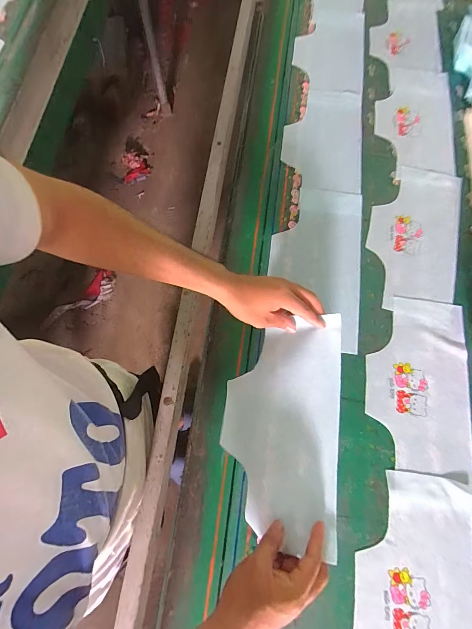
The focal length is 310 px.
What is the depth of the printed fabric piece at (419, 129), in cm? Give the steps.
Edges: (417, 70), (417, 169)
Actual size ≈ 22.5 cm
Size in the image = 169 − 70 = 99 px
Depth = focal length × actual size ÷ size in the image = 310 × 22.5 ÷ 99 = 70.5 cm
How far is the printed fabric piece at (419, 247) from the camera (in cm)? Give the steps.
Edges: (400, 168), (392, 309)
Actual size ≈ 27.5 cm
Size in the image = √((400 − 392)² + (309 − 168)²) = 141 px
Depth = focal length × actual size ÷ size in the image = 310 × 27.5 ÷ 141 = 60.5 cm
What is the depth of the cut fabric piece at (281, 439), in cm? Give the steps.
Edges: (296, 316), (291, 555)
Actual size ≈ 35.1 cm
Size in the image = √((296 − 291)² + (555 − 316)²) = 239 px
Depth = focal length × actual size ÷ size in the image = 310 × 35.1 ÷ 239 = 45.5 cm
